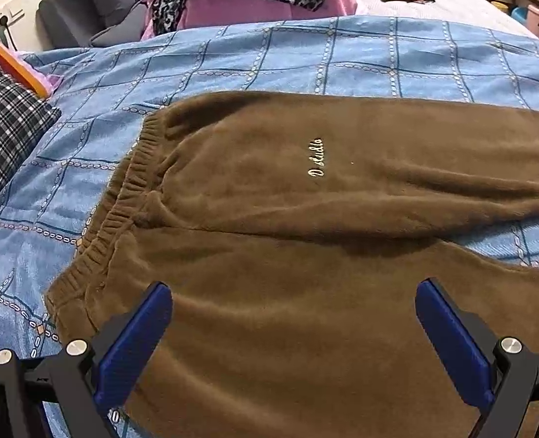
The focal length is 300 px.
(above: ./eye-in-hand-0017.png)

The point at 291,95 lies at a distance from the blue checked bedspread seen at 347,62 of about 6 inches.
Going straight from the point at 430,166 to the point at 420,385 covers 10 inches.
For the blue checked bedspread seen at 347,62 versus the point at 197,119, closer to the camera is the point at 197,119.
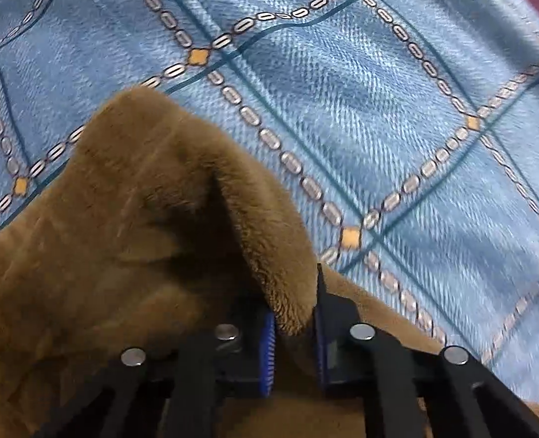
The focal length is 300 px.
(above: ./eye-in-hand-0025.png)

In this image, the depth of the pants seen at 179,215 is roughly 5 inches.
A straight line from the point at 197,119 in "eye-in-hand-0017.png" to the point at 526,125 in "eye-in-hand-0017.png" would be 20 inches long.
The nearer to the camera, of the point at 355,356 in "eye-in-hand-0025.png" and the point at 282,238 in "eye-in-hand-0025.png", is the point at 355,356 in "eye-in-hand-0025.png".
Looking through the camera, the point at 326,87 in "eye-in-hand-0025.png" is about 6 inches away.
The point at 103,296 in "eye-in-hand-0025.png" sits 5 inches from the camera.
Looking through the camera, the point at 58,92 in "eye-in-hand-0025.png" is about 6 inches away.
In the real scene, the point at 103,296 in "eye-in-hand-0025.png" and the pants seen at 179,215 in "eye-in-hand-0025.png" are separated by 2 inches, point to point.
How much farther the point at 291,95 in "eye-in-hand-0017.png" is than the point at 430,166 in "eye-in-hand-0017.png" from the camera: 5 inches.
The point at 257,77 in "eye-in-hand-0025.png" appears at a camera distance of 6 inches.
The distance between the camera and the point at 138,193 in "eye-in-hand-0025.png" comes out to 4 inches.
